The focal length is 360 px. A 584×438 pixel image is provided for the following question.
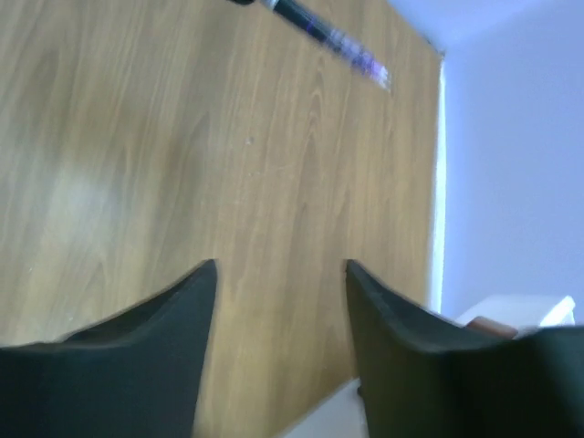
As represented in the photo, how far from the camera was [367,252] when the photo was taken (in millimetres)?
516

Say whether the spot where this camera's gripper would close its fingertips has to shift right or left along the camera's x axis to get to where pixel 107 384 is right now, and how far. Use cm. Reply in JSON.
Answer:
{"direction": "left", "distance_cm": 2.7}

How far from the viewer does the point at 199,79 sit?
1.219ft

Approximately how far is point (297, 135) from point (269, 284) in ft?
0.62

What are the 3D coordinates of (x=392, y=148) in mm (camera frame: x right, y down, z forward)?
(161, -118, 584)

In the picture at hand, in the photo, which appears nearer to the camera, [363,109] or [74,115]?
[74,115]

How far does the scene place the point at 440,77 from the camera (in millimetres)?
745

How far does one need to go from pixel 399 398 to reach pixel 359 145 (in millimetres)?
486

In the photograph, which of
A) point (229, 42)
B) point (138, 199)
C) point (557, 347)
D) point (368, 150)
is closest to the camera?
point (557, 347)

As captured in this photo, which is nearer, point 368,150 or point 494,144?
point 368,150

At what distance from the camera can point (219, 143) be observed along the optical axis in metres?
0.38

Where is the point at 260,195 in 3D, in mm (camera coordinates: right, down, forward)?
(-38, -28, 406)

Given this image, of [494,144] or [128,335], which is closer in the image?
[128,335]

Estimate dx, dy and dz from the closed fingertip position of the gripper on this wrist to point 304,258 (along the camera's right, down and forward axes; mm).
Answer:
(18, 27, 289)

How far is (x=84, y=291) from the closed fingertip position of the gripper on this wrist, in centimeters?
21.6

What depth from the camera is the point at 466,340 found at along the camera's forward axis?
0.218 ft

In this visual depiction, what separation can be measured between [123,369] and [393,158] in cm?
56.6

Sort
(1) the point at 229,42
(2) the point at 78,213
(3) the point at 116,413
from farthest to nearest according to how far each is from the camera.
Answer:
(1) the point at 229,42
(2) the point at 78,213
(3) the point at 116,413

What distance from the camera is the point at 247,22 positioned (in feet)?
1.38

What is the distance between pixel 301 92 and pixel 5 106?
0.31m

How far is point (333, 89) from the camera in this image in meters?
0.50

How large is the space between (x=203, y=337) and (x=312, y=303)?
32.6 cm

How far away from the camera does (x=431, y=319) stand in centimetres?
8.4

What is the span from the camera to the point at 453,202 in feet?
2.22

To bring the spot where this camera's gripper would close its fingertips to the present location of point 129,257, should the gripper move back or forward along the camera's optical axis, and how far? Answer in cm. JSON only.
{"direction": "forward", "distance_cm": 16.1}

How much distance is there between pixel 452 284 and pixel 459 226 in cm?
10.6

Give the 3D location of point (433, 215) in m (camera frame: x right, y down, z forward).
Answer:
(0.253, -0.009, 0.650)
